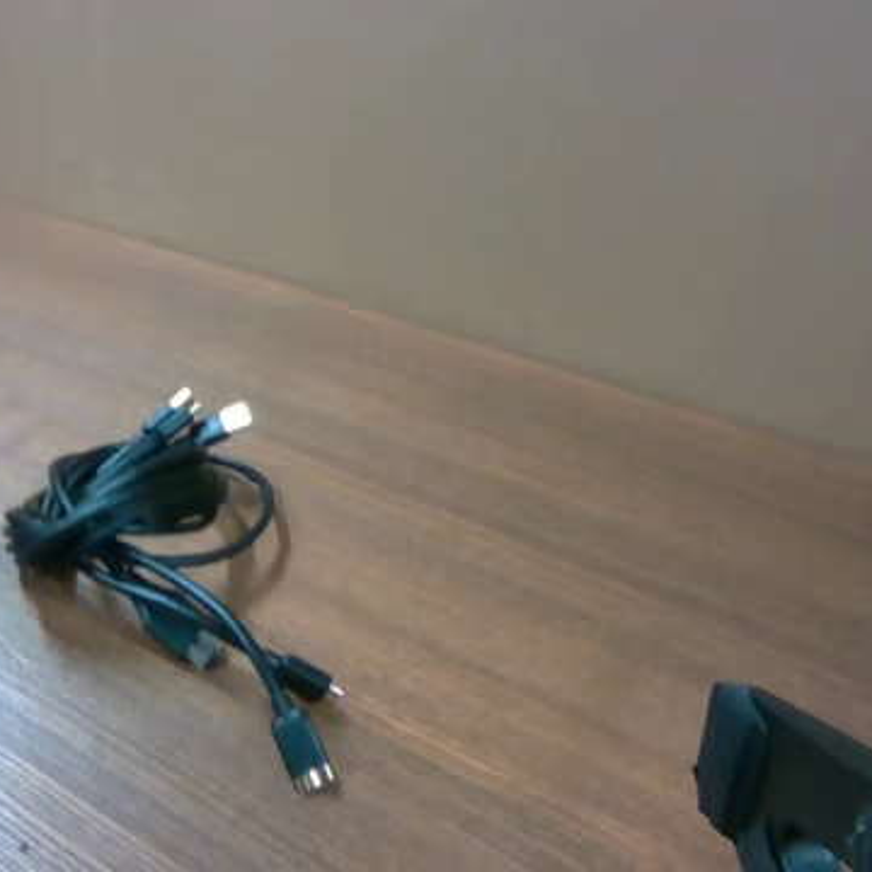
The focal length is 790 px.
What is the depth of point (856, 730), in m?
0.33
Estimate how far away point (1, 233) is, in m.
0.72
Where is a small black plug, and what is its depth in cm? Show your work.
Location: (296, 739)
Endpoints: (286, 713), (318, 791)
Span in pixels = √((318 − 286)² + (791 − 713)²) = 84 px
Physical span ≈ 2.9 cm
Depth = focal length × physical span ÷ span in pixels = 790 × 2.9 ÷ 84 = 27.3 cm
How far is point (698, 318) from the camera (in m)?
0.56
